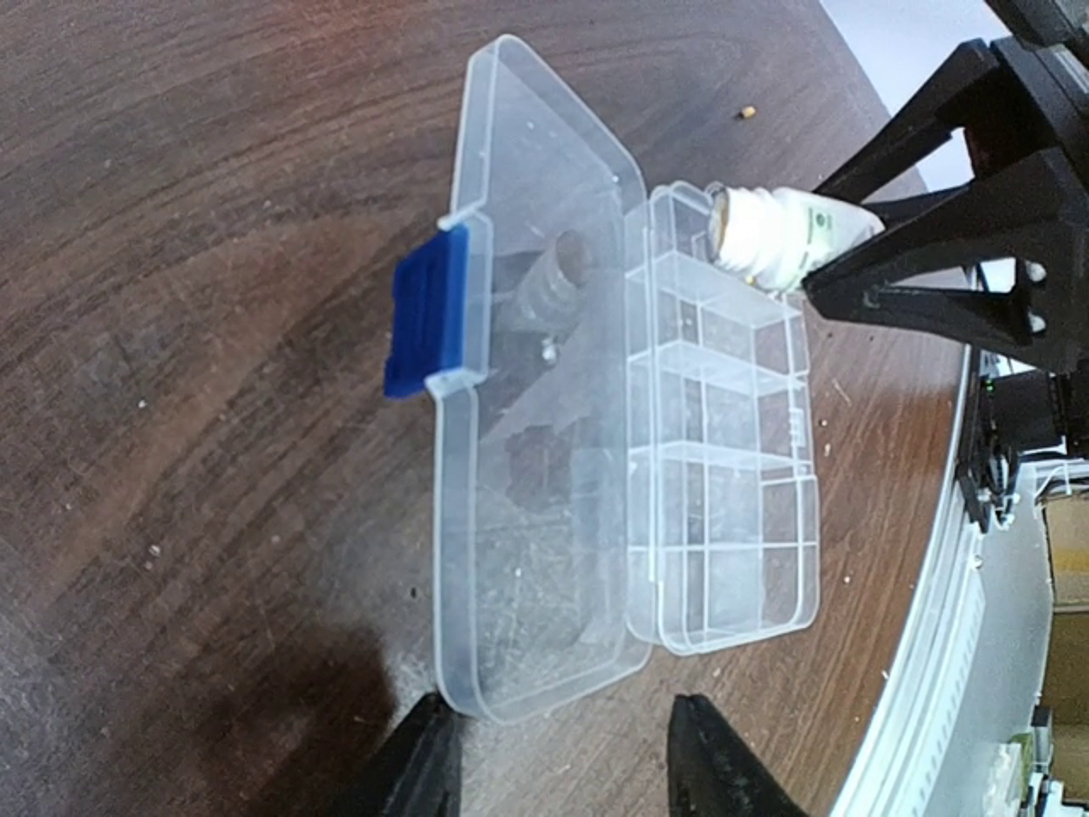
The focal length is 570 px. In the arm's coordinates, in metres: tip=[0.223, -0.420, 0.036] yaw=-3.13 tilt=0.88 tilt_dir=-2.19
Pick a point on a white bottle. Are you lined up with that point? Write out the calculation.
White bottle: pixel (773, 237)
Going straight down, the gripper lands at: (516, 704)
Error right in the picture: about 0.053 m
Error up in the picture: about 0.109 m
Picture right, in the arm's axes = (cos(yaw), sin(yaw)) = (cos(-3.13), sin(-3.13)) = (-1.000, -0.012)
Picture up, in the arm's axes = (-sin(yaw), cos(yaw)) = (0.012, -1.000)
Move = error right * picture right + error up * picture up = 0.053 * (-1.000, -0.012) + 0.109 * (0.012, -1.000) = (-0.052, -0.110) m
Target = tip + move = (0.223, -0.420) + (-0.052, -0.110) = (0.171, -0.530) m
Length of the move = sqrt((-0.052)^2 + (-0.110)^2) = 0.122 m
Lined up (within 0.02 m)? 0.122 >= 0.02, so no
